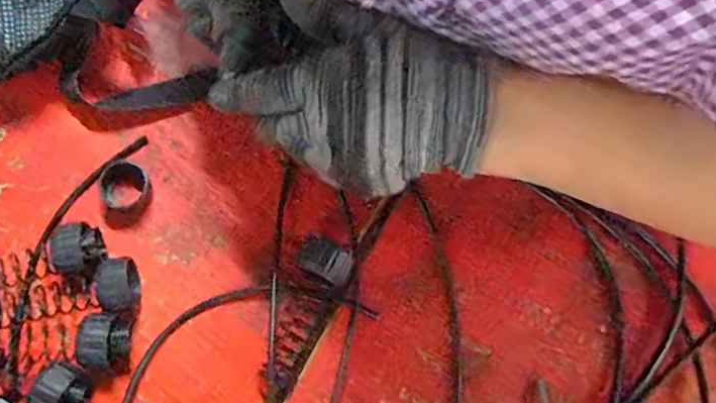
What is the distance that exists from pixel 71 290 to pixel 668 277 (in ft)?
1.18

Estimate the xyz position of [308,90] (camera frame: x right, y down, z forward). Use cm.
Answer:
(-2.4, -5.2, 26.5)

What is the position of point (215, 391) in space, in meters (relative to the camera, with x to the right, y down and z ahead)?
(-0.086, 0.111, 0.339)

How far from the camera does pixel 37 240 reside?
0.34 m

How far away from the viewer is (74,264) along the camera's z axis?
1.049ft

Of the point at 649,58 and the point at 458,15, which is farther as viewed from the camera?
the point at 458,15

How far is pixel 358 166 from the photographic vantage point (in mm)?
280

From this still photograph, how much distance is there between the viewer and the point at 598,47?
0.24 metres

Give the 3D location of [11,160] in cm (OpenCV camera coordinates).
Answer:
(-23.4, -2.7, 35.7)

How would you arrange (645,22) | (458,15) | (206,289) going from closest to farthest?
(645,22)
(458,15)
(206,289)

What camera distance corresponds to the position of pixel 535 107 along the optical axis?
37.6 centimetres

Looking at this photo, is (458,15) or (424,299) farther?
(424,299)

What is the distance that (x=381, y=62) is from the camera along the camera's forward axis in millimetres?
267

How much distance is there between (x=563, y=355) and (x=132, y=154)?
290 millimetres

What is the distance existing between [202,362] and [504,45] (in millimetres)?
241

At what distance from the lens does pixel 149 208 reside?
0.36 meters

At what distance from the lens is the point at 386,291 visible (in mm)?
356

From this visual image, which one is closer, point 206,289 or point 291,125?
point 291,125

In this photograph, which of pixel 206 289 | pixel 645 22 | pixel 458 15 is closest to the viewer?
pixel 645 22

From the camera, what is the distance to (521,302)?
14.67 inches

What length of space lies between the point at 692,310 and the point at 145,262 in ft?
1.06

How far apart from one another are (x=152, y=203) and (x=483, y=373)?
22.4 cm

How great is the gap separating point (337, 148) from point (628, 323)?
0.706 ft
